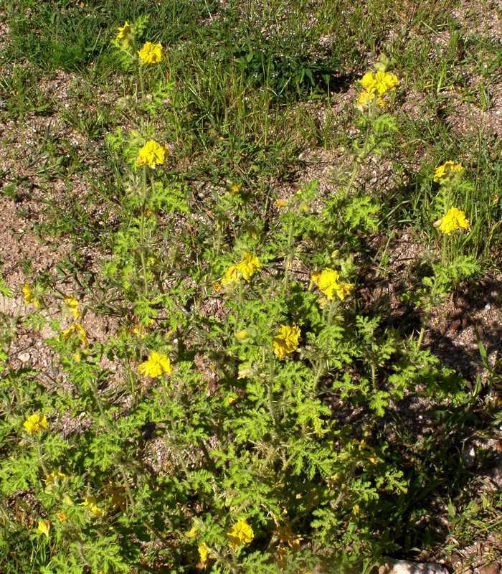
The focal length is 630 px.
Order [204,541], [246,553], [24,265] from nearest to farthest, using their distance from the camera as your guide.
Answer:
[204,541], [246,553], [24,265]

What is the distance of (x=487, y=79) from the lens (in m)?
5.39

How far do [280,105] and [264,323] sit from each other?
308 cm

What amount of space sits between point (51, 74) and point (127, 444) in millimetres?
3800

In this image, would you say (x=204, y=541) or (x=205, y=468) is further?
(x=205, y=468)

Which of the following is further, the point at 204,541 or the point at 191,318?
the point at 191,318

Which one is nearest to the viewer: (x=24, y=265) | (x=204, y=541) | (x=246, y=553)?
(x=204, y=541)

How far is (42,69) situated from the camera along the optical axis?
5566 millimetres

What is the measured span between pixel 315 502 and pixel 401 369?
802 mm

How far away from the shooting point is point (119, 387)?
13.0 feet

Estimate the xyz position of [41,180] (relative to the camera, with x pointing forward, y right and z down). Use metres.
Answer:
(4.90, -1.63, -0.83)

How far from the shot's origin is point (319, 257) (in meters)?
3.38

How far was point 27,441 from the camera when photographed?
9.61ft

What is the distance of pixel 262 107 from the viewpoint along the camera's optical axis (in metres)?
5.20

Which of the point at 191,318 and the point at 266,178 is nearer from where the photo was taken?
the point at 191,318

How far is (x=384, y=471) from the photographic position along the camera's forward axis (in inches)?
132

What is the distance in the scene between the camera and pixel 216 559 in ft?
10.2

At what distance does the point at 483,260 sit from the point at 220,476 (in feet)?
7.62

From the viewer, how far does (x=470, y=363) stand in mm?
4062

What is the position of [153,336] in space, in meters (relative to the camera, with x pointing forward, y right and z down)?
(3.35, -0.51, 0.26)

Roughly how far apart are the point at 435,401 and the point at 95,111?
3590 mm

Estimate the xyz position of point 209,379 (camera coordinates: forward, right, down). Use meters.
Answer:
(4.03, -0.26, 0.59)

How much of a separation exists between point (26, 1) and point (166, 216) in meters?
2.84
